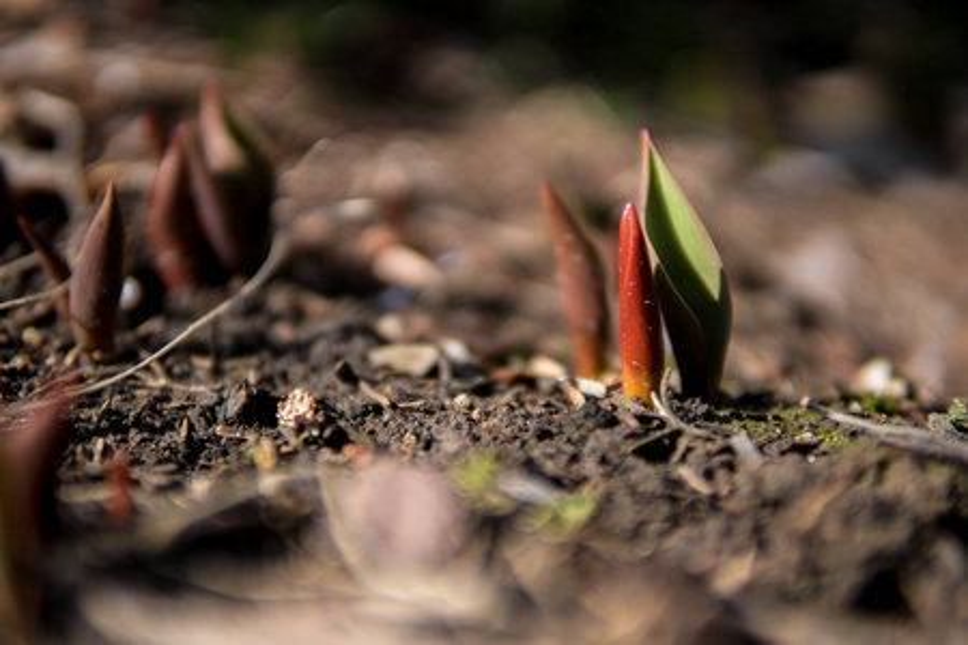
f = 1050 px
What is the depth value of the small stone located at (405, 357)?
about 9.2 inches
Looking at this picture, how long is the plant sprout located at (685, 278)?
about 2.0 inches
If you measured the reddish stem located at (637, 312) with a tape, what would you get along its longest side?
about 1.4 inches
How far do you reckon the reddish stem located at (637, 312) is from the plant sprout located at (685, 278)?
about 0.5 inches
